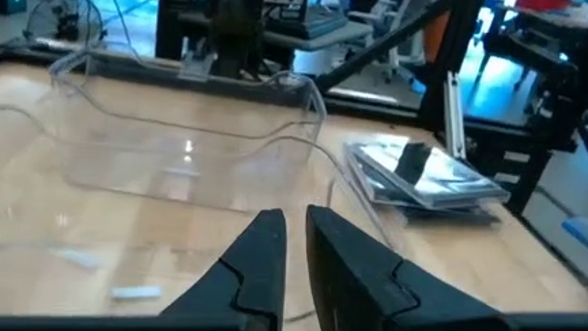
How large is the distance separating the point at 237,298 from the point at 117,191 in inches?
15.22

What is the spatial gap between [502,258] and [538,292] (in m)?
0.05

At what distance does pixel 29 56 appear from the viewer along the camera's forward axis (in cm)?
67.0

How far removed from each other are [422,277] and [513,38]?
3.112ft

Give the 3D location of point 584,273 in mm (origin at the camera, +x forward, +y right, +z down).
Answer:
(459, 279, 103)

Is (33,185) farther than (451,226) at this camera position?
No

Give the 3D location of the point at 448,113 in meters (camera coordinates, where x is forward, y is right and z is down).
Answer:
(0.733, 0.246, -0.084)

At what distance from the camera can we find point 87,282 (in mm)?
303

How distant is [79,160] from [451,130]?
54.7 centimetres

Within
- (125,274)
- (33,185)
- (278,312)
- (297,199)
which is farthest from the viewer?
(297,199)

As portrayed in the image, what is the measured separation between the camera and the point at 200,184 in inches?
18.10

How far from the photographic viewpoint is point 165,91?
0.70 m

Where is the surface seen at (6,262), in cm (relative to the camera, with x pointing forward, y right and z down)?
(30.1, -20.7, 7.0)

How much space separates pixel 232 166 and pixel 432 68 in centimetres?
42.2

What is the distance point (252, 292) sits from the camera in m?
0.07

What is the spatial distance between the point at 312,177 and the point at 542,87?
536mm

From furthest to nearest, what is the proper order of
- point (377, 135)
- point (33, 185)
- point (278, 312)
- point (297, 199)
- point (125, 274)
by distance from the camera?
point (377, 135), point (297, 199), point (33, 185), point (125, 274), point (278, 312)

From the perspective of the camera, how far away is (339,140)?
66.1 centimetres

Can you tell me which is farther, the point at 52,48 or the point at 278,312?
the point at 52,48

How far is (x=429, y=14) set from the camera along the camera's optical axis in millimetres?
701

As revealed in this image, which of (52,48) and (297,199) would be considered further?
(52,48)

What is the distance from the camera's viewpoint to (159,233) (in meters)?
0.37

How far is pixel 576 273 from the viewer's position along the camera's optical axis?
18.38 inches
